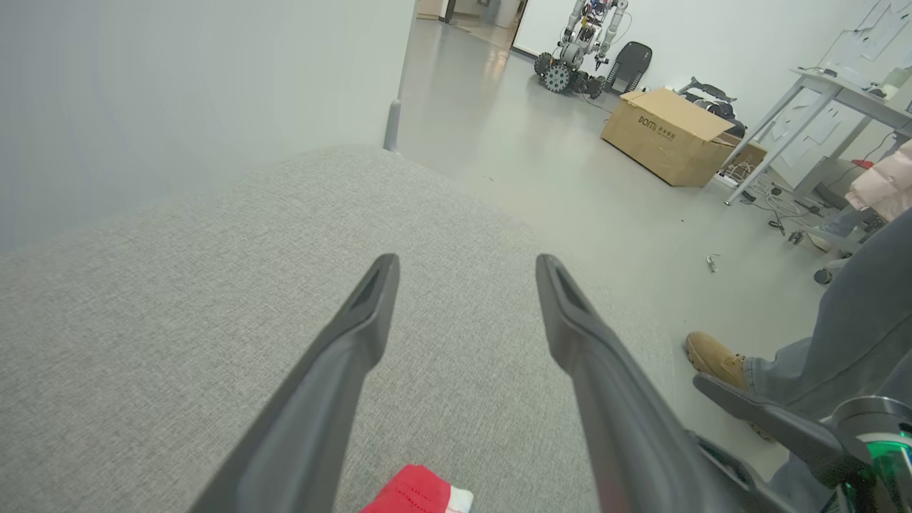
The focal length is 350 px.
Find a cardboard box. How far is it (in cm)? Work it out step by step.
Location: (670, 135)
Opposite edges: (617, 105), (721, 166)
Span in pixels = √((721 − 617)² + (166 − 105)²) = 121 px
Actual span ≈ 66.6 cm
Distance from the camera = focal length × actual span ÷ span in pixels = 350 × 66.6 ÷ 121 = 192.6 cm
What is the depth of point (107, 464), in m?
0.148
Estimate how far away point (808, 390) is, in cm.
64.1
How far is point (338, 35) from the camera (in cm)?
73.5
